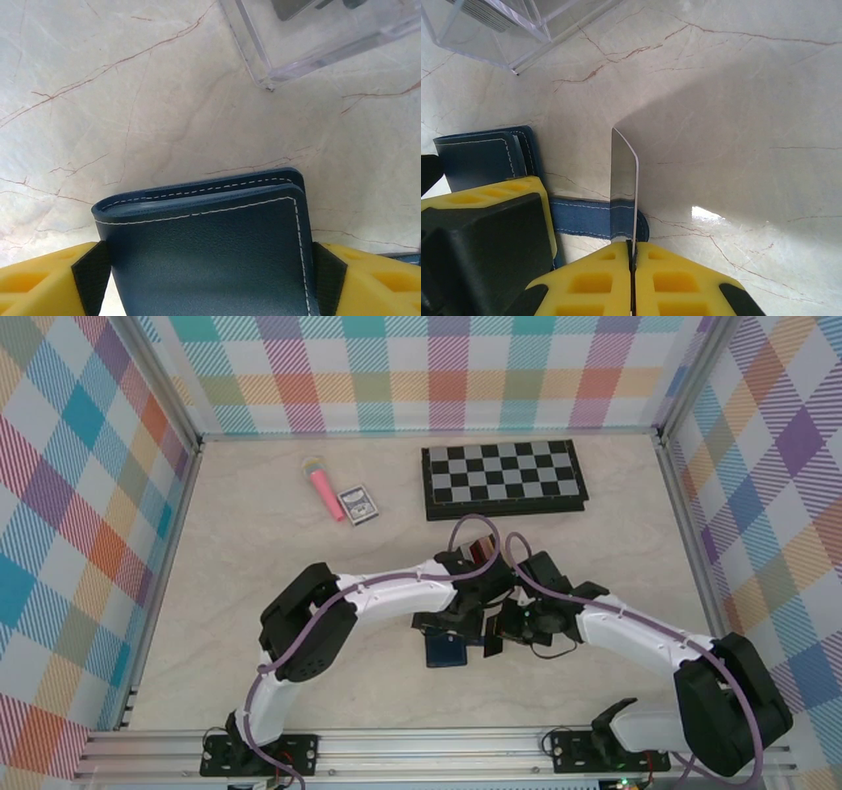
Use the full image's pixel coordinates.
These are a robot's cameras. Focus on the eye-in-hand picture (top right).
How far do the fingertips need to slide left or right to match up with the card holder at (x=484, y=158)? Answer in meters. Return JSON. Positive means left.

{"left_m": 0.082}

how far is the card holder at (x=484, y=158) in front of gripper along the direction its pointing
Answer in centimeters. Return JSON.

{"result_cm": 6.0}

